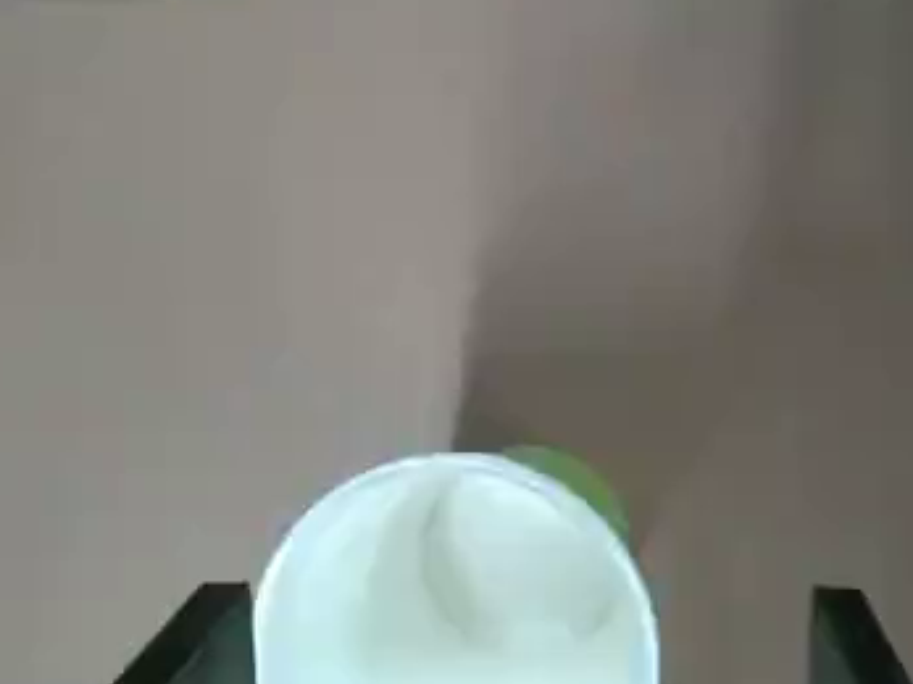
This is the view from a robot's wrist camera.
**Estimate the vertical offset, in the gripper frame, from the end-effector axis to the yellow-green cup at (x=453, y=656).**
Down by 2.0 inches.

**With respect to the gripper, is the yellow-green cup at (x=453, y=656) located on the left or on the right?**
Left.

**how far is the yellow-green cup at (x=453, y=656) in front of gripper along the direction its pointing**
3.3 inches.

